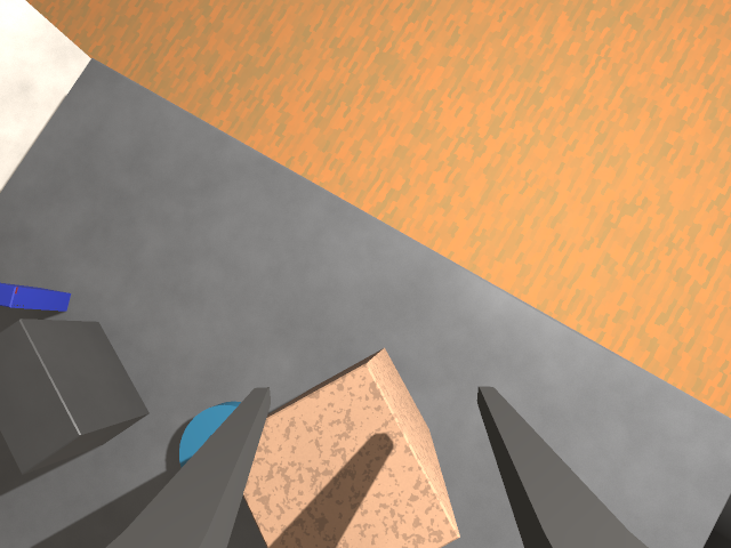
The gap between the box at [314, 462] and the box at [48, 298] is 225mm.
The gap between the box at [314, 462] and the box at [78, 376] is 138mm.
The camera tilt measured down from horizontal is 81°.
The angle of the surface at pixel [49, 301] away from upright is 0°.
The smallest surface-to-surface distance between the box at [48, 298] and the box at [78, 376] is 24mm.
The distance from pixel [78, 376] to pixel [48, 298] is 87mm.
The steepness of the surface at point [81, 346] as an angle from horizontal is 90°.
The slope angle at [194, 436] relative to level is 0°.
